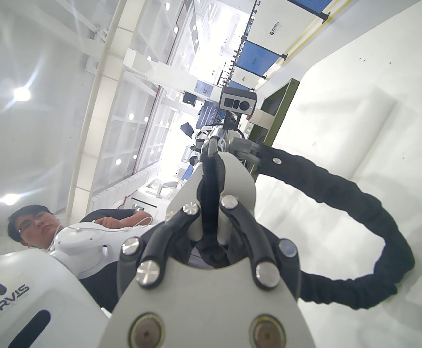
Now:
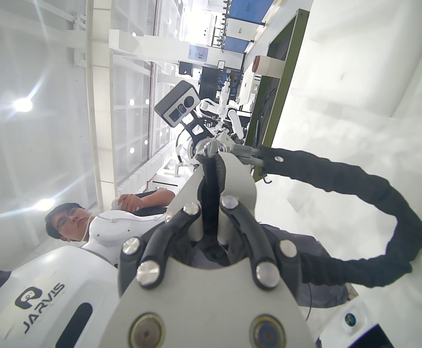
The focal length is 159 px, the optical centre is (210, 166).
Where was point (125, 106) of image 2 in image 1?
[123, 118]
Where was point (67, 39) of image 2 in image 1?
[85, 46]
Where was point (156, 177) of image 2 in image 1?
[136, 194]
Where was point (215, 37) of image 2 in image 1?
[222, 78]
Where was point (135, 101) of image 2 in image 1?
[134, 116]
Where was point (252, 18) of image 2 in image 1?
[256, 71]
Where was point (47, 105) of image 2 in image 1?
[46, 100]
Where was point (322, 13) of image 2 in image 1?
[308, 88]
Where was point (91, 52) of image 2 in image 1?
[105, 64]
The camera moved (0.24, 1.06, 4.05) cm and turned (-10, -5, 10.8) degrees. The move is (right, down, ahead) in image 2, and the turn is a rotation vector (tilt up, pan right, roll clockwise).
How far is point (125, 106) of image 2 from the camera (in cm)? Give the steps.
Same point in image 1: (123, 118)
Lens distortion: small
Without the rotation = (123, 118) rotated by (10, 5, -10.8) degrees = (126, 106)
Parallax in x = 126 - 125 = 1 px, too small to triangulate
Depth ≈ 455.6 cm
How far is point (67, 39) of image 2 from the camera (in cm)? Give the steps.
Same point in image 1: (85, 46)
Lens distortion: too large to triangulate
Depth ≈ 290.1 cm
